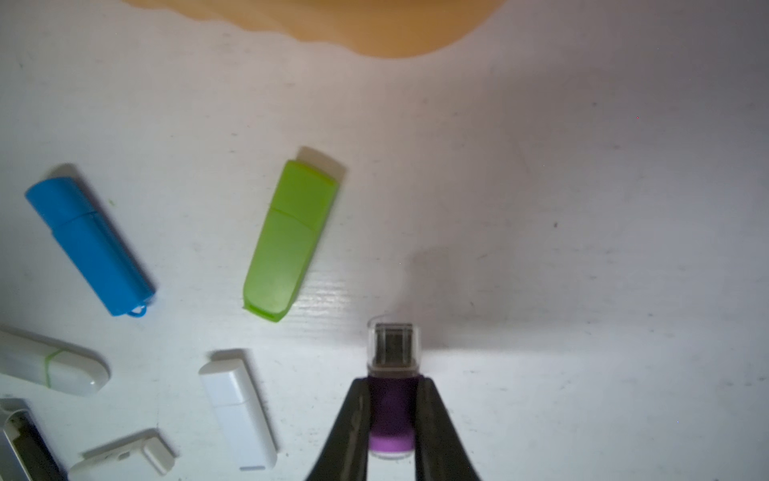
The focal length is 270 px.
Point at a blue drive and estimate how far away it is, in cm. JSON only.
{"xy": [81, 231], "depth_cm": 9.7}
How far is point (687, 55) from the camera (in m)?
0.080
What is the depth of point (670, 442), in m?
0.120
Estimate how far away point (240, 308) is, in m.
0.113
